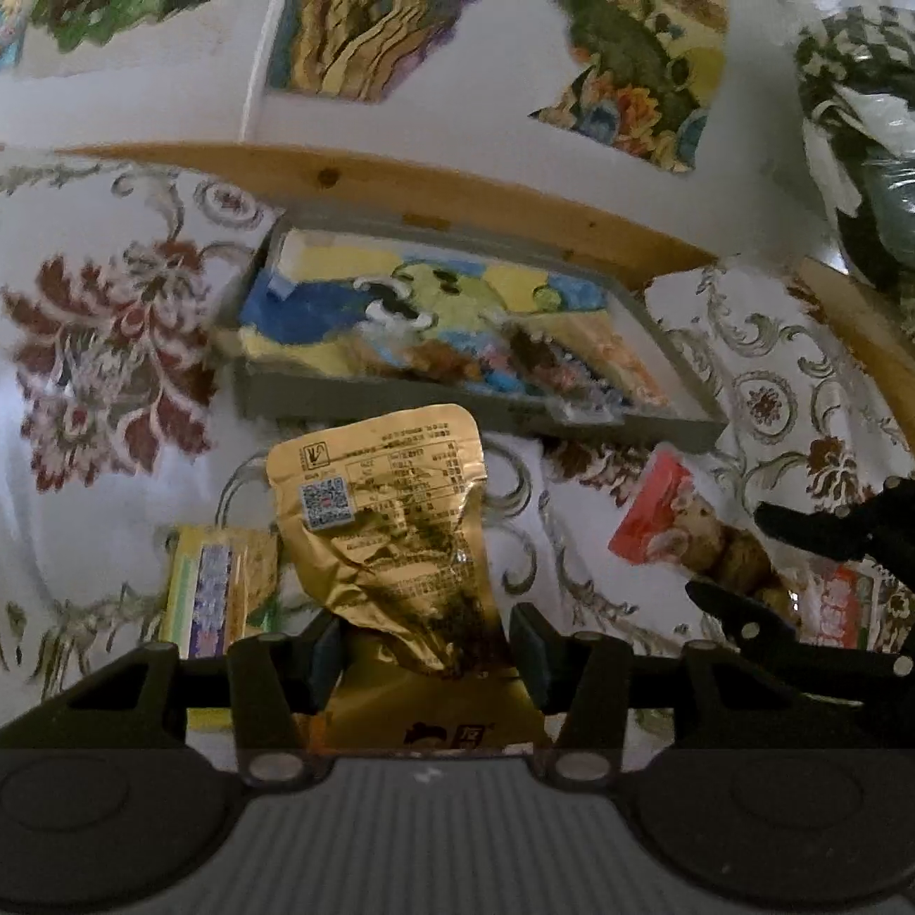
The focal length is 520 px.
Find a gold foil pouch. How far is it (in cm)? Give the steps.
Location: (376, 500)
Endpoints: (365, 420), (422, 672)
Apparent size = √((422 − 365)² + (672 − 420)²) = 258 px
True size ≈ 7.1 cm
Distance = focal length × true size ÷ apparent size = 520 × 7.1 ÷ 258 = 14.3 cm
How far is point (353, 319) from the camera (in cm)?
38.4
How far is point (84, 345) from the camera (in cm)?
24.7
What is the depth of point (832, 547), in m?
0.166
